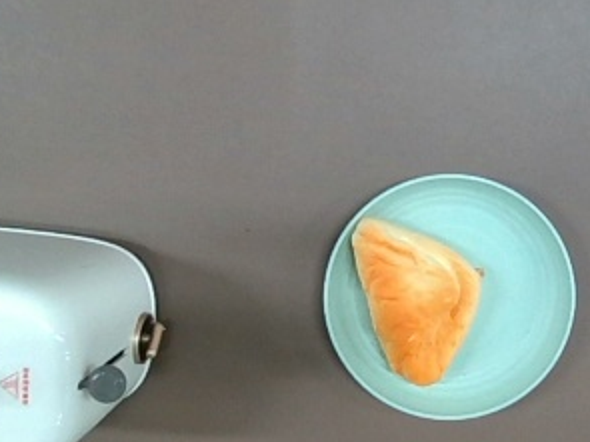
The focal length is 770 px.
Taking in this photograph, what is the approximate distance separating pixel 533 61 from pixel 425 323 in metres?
0.224

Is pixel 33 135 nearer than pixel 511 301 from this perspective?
No

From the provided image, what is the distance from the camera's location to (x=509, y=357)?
24.33 inches

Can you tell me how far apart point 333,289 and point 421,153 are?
130 mm

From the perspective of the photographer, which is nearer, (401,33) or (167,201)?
(401,33)

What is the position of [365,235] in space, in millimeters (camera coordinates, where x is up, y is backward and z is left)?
(-11, -598, -55)

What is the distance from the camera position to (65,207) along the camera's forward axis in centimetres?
66.6

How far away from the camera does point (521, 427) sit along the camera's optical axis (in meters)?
0.633

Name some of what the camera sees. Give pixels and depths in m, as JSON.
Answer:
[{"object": "small round knob", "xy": [149, 339], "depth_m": 0.626}]

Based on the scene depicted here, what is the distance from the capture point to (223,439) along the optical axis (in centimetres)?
67.4

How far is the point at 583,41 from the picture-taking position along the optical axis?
0.581m

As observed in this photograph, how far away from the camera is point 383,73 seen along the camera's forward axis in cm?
60.9

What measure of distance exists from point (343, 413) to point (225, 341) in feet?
0.378

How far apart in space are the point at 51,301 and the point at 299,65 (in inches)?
9.96

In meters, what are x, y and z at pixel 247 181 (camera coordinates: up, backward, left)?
(0.033, -0.639, 0.037)

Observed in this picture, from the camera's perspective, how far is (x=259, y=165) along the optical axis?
0.636 meters

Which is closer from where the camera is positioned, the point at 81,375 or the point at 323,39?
the point at 81,375

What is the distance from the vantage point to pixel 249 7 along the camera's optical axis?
24.37 inches
